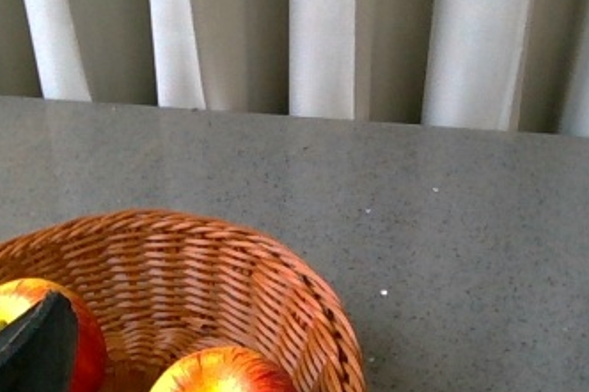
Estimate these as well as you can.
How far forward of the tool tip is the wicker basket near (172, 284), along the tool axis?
Roughly 24.7 cm.

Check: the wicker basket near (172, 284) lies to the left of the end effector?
Yes.

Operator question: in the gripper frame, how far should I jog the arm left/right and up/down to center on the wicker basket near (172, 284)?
Left by 7.8 cm, then down by 19.5 cm.

